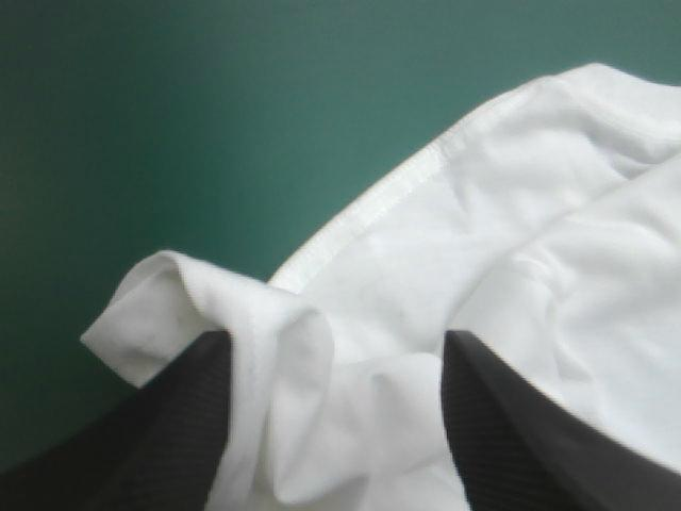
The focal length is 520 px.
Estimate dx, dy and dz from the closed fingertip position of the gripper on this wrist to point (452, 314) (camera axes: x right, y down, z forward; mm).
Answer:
(44, 2, 88)

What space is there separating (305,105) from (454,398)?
0.15 m

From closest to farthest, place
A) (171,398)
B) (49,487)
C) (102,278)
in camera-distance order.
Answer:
(49,487) < (171,398) < (102,278)

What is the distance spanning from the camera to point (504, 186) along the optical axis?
0.22 metres

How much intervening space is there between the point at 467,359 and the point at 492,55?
0.18m

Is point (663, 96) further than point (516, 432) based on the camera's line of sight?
Yes

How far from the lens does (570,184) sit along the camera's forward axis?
8.93 inches

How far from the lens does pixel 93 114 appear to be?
8.56 inches

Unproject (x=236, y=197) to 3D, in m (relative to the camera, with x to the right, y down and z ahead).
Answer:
(-0.041, -0.013, 0.214)

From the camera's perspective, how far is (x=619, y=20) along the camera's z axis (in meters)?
0.25

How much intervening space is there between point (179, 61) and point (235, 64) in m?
0.02

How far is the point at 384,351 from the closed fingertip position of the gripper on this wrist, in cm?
8.4

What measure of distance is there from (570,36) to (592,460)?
0.23 metres

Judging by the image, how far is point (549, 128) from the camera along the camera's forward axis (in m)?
0.23

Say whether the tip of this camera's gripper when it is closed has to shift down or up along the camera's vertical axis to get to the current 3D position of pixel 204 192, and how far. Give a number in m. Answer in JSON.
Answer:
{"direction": "up", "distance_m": 0.047}

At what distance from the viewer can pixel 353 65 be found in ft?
0.77

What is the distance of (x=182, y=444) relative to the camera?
86 mm

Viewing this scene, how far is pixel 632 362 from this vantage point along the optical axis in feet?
0.69

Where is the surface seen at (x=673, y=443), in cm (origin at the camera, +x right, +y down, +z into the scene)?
(12.9, 8.2, 20.4)

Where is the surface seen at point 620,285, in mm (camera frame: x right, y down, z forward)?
(114, 23, 213)

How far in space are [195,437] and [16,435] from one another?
0.13m

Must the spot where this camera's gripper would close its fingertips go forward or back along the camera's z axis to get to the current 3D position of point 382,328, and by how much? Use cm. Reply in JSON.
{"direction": "forward", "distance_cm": 8.4}

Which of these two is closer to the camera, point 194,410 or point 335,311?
point 194,410

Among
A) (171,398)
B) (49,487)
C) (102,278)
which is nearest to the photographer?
(49,487)

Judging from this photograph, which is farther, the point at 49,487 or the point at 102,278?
the point at 102,278

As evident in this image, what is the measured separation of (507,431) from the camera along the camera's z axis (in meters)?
0.08

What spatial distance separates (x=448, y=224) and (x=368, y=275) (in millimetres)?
41
